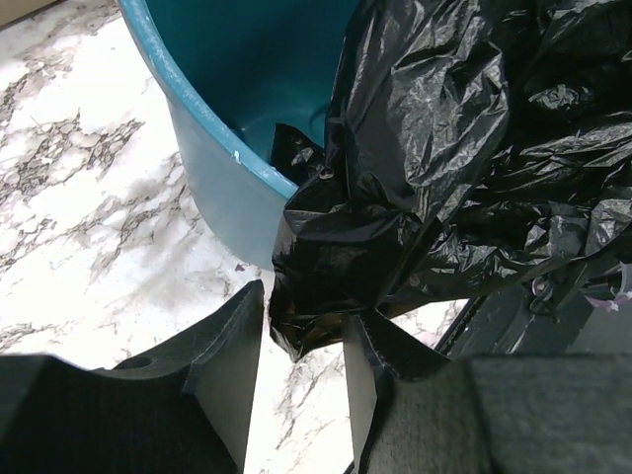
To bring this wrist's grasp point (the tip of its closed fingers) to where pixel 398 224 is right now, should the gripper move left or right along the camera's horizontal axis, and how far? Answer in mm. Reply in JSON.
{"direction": "right", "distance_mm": 26}

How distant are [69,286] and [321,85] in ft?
0.995

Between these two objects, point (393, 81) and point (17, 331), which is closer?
point (393, 81)

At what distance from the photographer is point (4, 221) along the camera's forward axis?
32.6cm

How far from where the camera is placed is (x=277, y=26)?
32.2 cm

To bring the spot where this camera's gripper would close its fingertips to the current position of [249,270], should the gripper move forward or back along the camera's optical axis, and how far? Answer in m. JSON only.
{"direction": "forward", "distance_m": 0.230}

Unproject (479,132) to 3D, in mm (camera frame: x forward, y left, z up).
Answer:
(99, -41, 28)

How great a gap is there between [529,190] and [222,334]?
122mm

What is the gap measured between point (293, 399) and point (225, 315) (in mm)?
291

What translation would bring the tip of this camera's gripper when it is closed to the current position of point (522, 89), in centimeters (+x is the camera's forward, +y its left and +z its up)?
(0.3, -8.8, 7.9)

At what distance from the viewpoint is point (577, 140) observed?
0.150m

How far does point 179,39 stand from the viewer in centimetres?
23.7

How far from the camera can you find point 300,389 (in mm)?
371

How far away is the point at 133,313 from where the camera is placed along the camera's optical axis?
0.342 meters

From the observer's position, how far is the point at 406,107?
3.86 inches

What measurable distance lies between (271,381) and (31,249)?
0.240 meters

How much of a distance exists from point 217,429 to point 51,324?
31.5cm

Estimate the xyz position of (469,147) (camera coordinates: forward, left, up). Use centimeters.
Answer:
(9.8, -3.8, 2.4)

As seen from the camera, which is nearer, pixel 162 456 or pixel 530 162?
pixel 162 456

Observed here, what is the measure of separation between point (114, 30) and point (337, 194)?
0.401 metres

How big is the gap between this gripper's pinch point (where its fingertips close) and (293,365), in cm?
24.7

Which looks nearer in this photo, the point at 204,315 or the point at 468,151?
the point at 468,151

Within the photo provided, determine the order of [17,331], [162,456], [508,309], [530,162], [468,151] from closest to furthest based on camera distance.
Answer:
[162,456]
[468,151]
[530,162]
[17,331]
[508,309]

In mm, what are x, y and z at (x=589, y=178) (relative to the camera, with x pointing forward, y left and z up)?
(150, -106, 25)

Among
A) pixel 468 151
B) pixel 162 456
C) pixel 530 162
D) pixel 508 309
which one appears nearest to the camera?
pixel 162 456

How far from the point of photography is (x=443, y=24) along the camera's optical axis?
0.335 feet

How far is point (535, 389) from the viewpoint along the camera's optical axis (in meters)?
0.031
